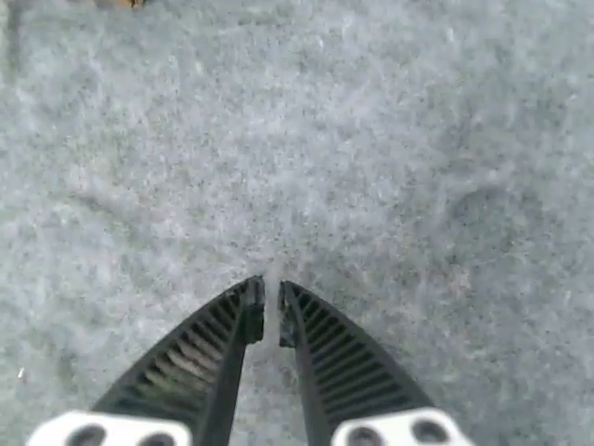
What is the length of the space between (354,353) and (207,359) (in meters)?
0.034

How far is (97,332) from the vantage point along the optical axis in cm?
13.9

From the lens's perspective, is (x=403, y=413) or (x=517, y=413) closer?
(x=403, y=413)

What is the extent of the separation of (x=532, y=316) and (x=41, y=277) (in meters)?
0.165

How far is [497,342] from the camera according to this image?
138 mm

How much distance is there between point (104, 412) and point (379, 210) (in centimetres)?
10.1

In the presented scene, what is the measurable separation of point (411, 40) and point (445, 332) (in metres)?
0.106

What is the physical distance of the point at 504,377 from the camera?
13.6 centimetres

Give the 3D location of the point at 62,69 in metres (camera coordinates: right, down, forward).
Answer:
(-0.090, -0.057, 0.155)

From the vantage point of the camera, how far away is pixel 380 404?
0.083m

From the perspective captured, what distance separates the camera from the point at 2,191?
0.146m

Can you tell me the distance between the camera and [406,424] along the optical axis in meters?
0.075

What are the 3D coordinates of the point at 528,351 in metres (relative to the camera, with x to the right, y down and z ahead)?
(0.073, 0.042, 0.138)

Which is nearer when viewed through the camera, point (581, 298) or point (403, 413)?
point (403, 413)

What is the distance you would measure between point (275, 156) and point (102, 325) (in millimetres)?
81

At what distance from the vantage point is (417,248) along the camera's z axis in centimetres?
14.4

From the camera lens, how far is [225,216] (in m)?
0.145

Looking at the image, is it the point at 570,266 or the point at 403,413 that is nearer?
the point at 403,413

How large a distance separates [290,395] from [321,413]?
57 mm

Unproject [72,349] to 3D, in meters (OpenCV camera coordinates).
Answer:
(-0.077, 0.041, 0.138)

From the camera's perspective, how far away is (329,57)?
0.157 metres
